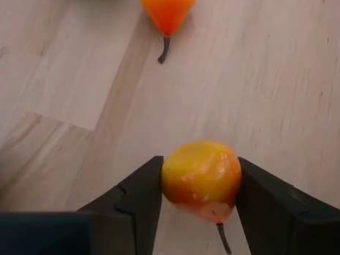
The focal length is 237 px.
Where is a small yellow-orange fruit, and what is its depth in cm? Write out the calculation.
Position in the image: (200, 180)
Edges: (162, 188), (235, 200)
Span in the image = √((235 − 162)² + (200 − 188)²) = 74 px
True span ≈ 2.8 cm
Distance = focal length × true span ÷ span in the image = 237 × 2.8 ÷ 74 = 9.0 cm
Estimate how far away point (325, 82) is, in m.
0.14
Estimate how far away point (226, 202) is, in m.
0.09
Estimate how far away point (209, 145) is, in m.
0.09
